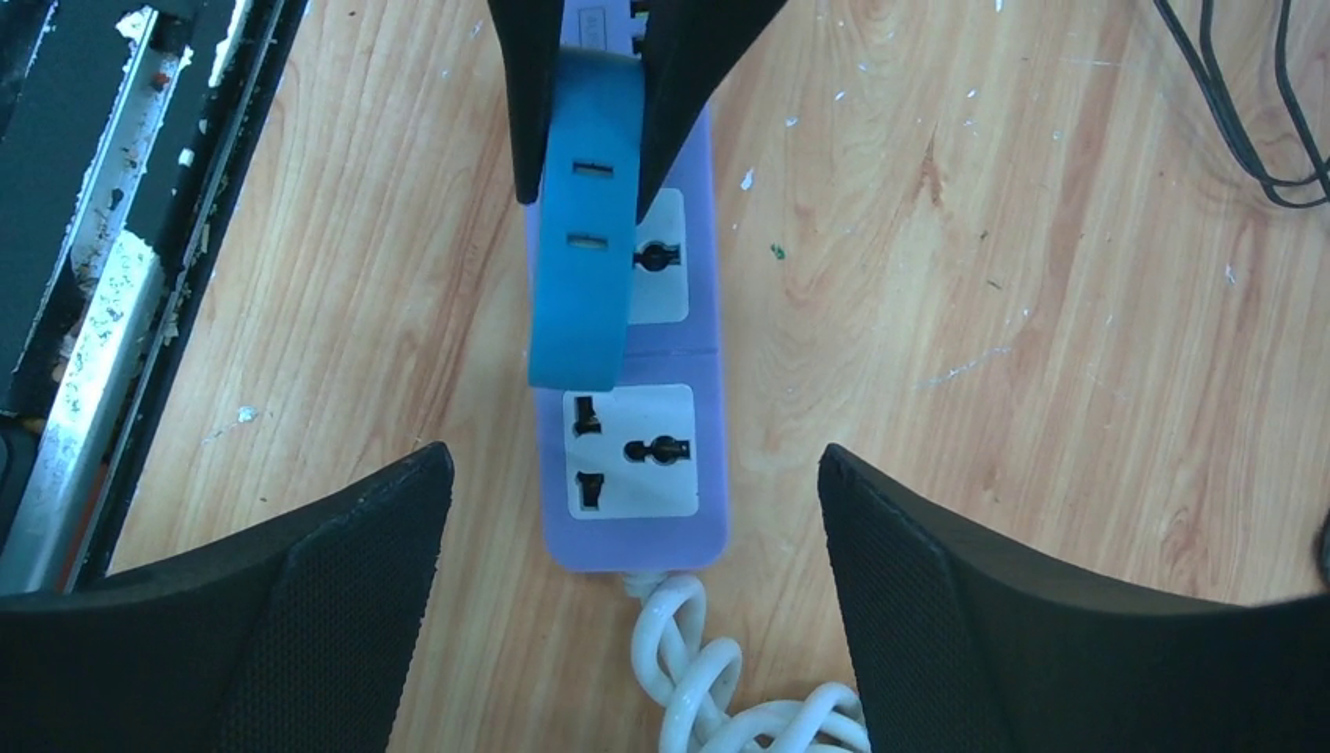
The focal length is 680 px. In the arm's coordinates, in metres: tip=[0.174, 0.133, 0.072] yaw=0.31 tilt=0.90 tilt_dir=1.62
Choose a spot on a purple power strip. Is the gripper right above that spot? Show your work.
Purple power strip: pixel (625, 545)
Spot straight below the gripper: (612, 451)
Offset right in the image ≈ 0.003 m
Offset up in the image ≈ -0.023 m
Image right, in the arm's axes = (cos(yaw), sin(yaw)) = (cos(0.31), sin(0.31)) = (0.952, 0.305)
Image up, in the arm's axes = (-sin(yaw), cos(yaw)) = (-0.305, 0.952)
Move = offset right · image right + offset up · image up = 0.003 · (0.952, 0.305) + (-0.023) · (-0.305, 0.952) = (0.010, -0.021) m
Goal = tip + move = (0.174, 0.133) + (0.010, -0.021) = (0.184, 0.112) m
Length of the move = √(0.010² + (-0.021)²) = 0.023 m
Lined up (within 0.02 m)? 0.023 ≥ 0.02, so no
